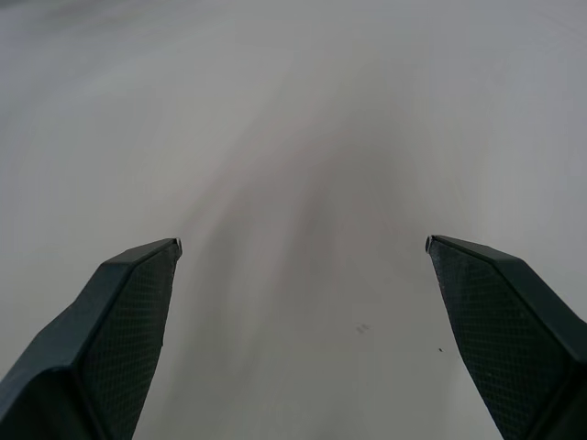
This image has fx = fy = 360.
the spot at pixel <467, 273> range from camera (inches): 3.2
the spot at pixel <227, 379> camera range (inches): 4.4
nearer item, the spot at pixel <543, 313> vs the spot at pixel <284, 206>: spot at pixel <543, 313>
